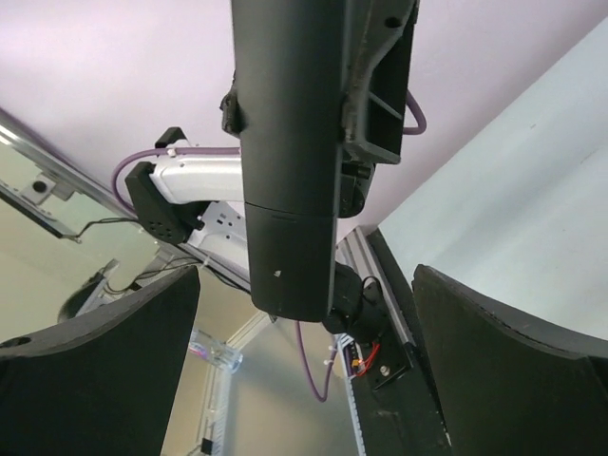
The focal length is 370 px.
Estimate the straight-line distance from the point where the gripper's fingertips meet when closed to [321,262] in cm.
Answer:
0.8

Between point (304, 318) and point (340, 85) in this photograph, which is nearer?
point (340, 85)

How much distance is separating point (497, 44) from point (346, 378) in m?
0.675

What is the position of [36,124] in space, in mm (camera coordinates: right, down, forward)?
(-539, -209, 728)

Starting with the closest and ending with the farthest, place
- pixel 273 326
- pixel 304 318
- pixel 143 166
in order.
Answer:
1. pixel 304 318
2. pixel 143 166
3. pixel 273 326

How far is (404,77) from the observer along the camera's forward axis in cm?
18.8

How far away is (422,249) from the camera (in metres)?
0.658

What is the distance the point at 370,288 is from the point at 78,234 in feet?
2.162

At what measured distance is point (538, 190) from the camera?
53.8cm

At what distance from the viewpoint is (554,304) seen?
423 mm

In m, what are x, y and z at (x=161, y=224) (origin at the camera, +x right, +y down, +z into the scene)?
(-0.179, -0.007, 0.455)

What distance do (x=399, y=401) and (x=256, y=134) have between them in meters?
0.474

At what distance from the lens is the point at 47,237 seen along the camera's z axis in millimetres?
910

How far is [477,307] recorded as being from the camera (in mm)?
97

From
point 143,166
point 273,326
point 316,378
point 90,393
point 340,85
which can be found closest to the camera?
point 90,393

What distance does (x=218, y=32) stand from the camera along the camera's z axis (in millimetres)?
668

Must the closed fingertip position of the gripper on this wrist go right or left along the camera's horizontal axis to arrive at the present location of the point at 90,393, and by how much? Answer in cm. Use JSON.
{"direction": "left", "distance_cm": 4.4}

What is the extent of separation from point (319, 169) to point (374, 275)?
601 millimetres

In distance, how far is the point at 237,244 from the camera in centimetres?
48.9

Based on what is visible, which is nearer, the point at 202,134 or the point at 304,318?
the point at 304,318

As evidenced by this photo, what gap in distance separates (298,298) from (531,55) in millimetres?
794

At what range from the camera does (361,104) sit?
0.129 meters

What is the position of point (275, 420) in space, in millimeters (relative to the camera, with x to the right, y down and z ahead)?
(-62, 354, 687)

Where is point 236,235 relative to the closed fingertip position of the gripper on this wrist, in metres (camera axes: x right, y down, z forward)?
(-0.094, -0.011, 0.341)

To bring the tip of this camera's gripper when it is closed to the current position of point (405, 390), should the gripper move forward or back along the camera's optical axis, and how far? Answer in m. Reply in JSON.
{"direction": "forward", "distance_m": 0.353}

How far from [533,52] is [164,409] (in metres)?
0.865

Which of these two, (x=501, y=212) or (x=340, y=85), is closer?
(x=340, y=85)
